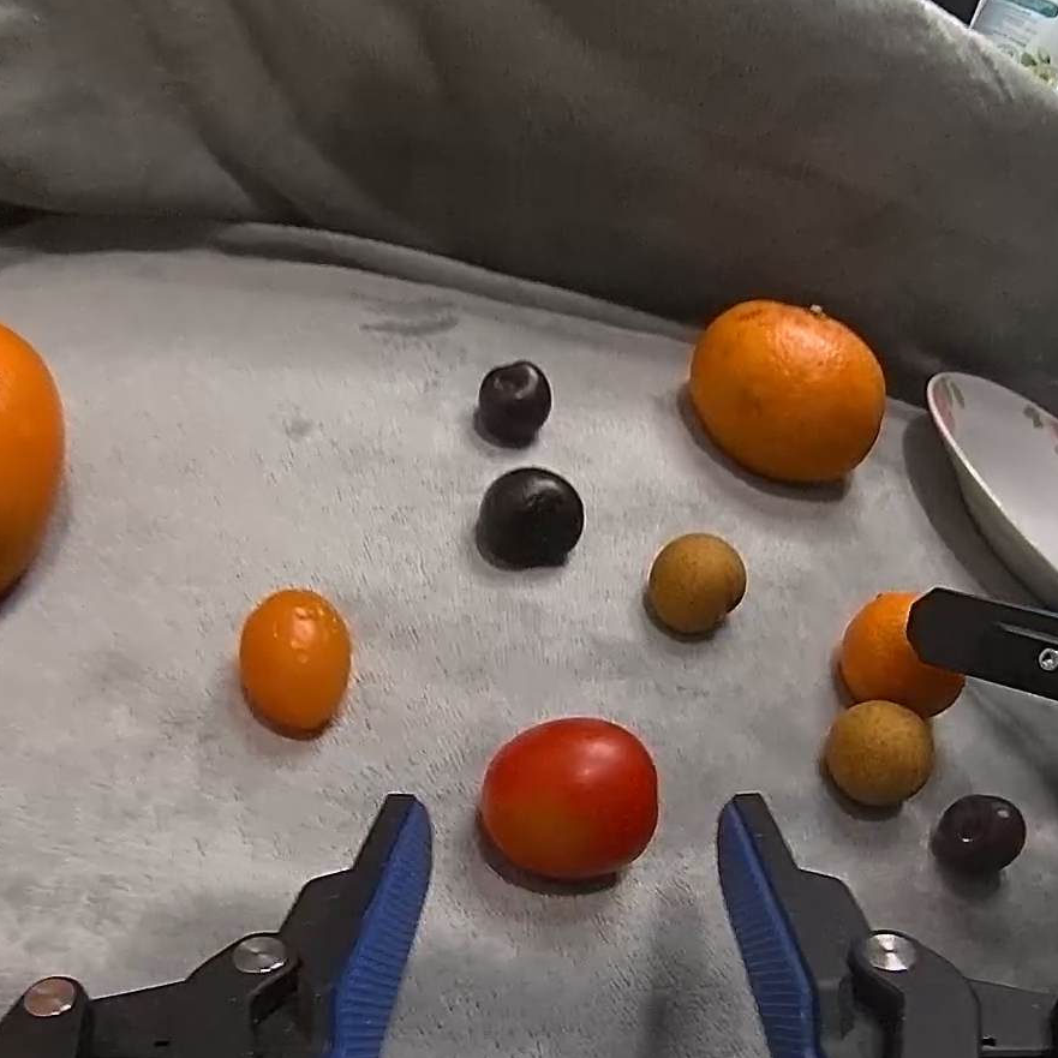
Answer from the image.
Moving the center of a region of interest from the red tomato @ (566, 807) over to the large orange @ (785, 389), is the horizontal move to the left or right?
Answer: Right.
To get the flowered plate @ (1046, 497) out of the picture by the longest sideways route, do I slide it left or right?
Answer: Left.
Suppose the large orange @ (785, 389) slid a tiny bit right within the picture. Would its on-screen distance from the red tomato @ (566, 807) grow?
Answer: Yes.
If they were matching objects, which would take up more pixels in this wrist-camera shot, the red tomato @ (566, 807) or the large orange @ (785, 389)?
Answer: The red tomato.
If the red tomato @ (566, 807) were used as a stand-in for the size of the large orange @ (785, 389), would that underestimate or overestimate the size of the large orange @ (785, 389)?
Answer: Underestimate.
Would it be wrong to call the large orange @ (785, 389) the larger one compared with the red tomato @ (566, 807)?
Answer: No.
